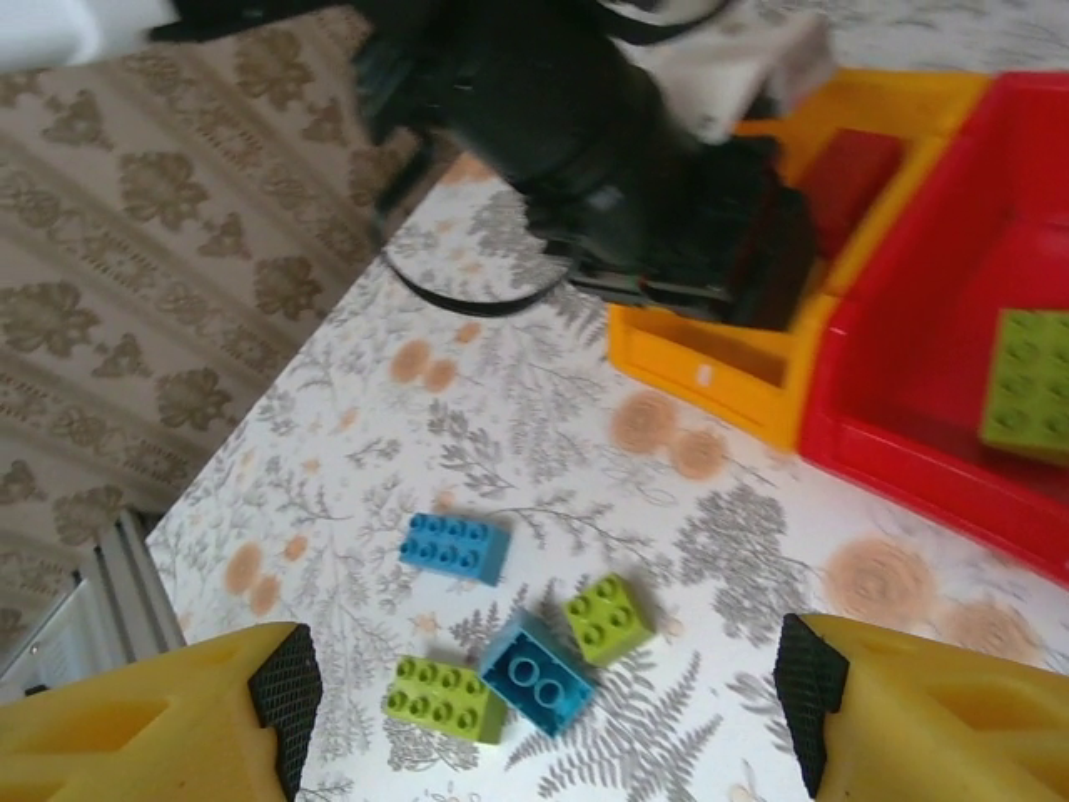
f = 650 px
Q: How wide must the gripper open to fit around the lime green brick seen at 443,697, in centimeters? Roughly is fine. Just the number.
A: 3
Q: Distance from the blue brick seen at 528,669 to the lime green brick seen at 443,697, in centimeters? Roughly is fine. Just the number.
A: 5
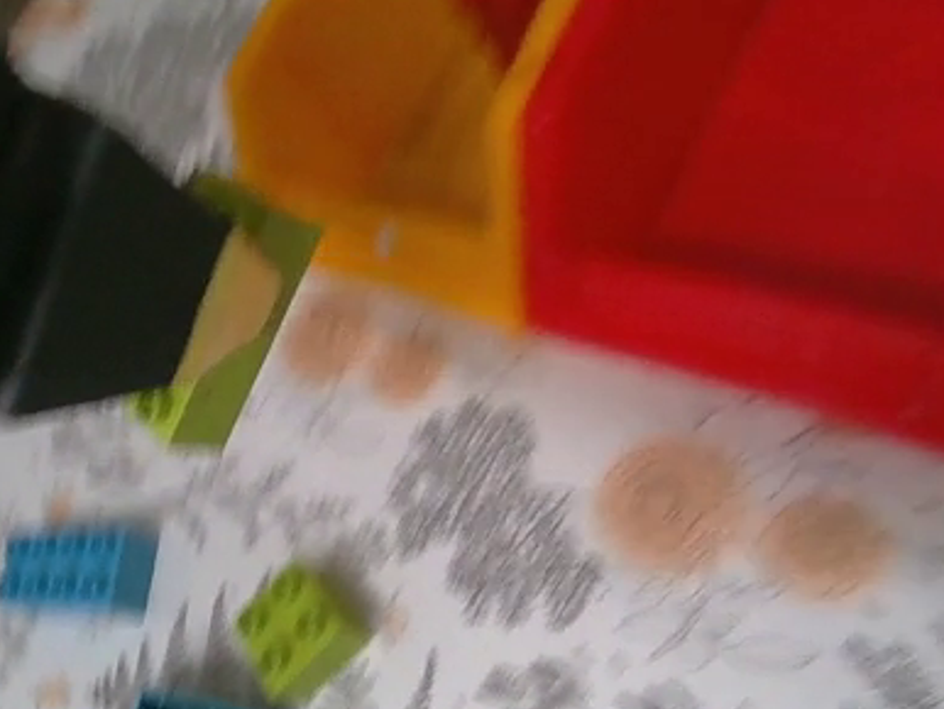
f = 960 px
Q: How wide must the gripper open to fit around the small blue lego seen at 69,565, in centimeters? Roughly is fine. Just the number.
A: 3
